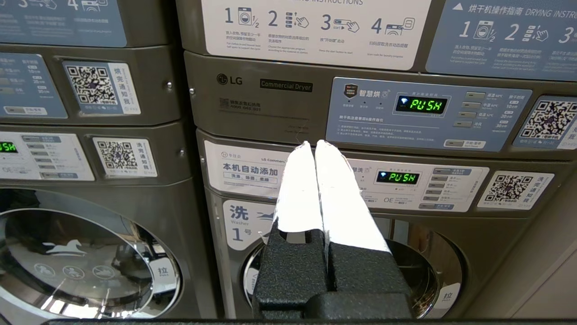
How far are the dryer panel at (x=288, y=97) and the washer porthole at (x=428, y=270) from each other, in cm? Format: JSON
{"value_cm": 54.3}
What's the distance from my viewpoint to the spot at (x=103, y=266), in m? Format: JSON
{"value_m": 0.732}
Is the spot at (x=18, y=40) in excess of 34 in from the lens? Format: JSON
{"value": false}
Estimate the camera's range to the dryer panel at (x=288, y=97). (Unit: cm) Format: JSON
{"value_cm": 43.1}
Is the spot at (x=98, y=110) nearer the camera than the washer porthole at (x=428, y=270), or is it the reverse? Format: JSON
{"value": "spot at (x=98, y=110)"}
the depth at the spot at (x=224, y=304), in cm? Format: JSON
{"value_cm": 83.8}
